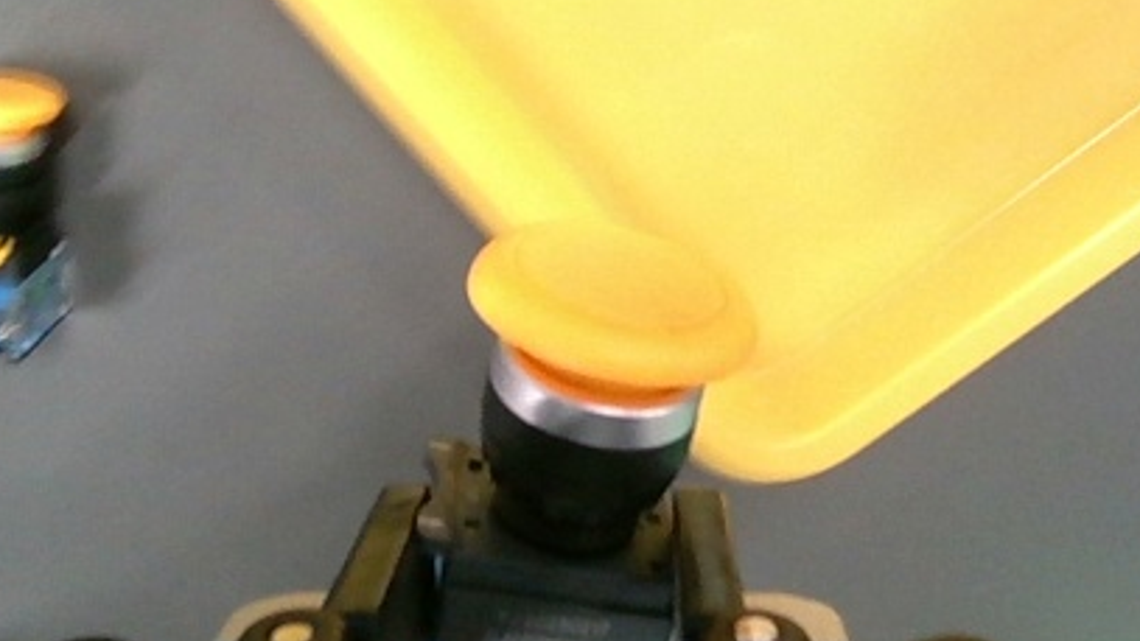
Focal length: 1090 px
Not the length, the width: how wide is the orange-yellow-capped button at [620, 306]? 1.5 inches
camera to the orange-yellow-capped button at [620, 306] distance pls 5.5 inches
